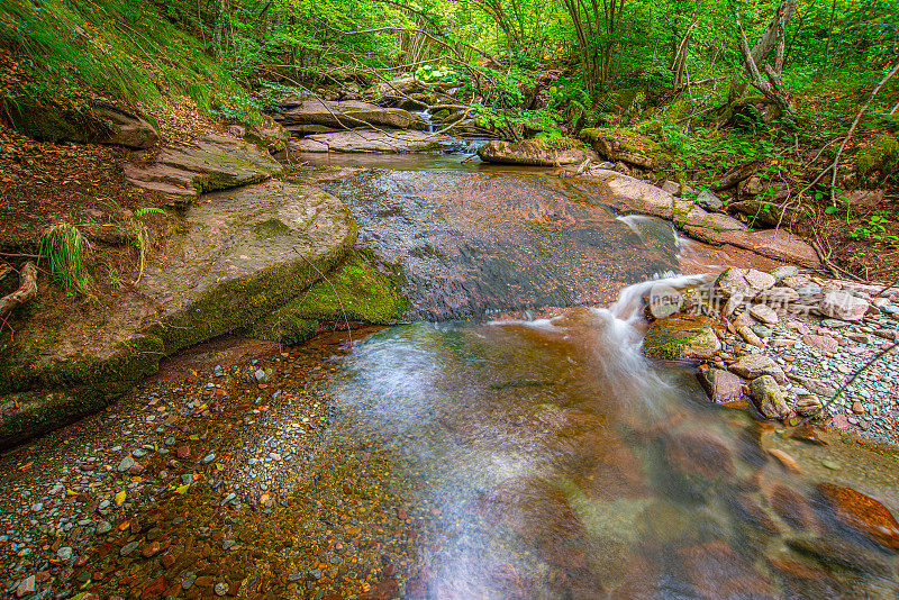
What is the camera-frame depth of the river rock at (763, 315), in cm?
439.5
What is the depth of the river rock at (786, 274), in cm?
509.4
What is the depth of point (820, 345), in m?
3.881
